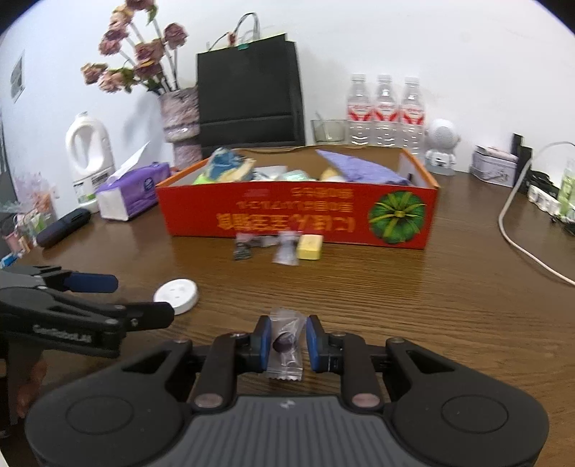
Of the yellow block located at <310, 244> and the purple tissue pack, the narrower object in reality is the yellow block.
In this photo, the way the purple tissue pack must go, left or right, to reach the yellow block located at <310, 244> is right.
